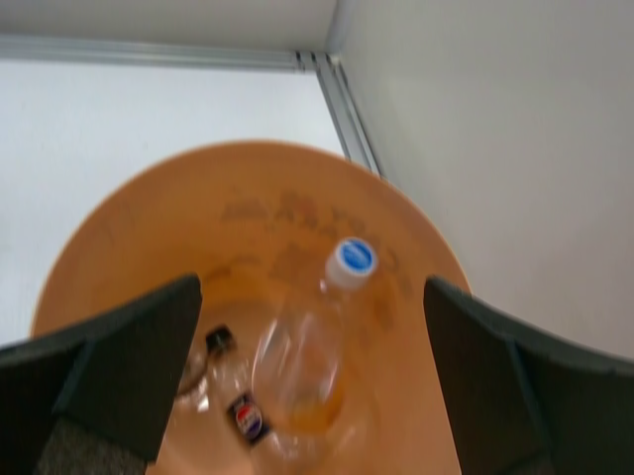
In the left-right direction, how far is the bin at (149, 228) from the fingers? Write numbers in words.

Eleven centimetres left.

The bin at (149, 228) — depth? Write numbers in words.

Twenty-five centimetres.

